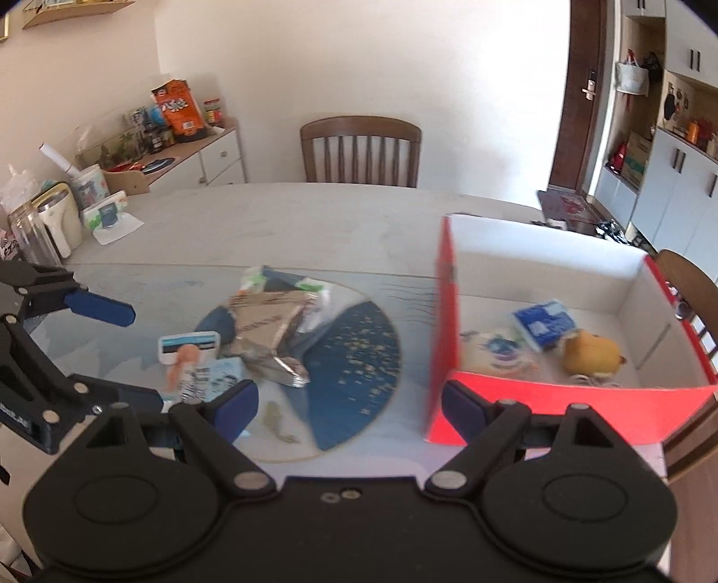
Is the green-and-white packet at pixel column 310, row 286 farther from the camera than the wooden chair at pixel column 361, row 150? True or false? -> False.
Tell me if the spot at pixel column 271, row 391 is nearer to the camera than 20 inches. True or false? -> True.
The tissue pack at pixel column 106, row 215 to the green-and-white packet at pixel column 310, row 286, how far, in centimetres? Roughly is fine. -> 57 centimetres.
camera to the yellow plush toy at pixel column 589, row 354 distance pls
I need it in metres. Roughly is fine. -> 0.27 metres.
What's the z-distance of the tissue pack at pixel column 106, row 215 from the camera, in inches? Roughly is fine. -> 22 inches.
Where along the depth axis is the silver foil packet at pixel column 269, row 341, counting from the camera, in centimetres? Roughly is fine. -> 30 centimetres.
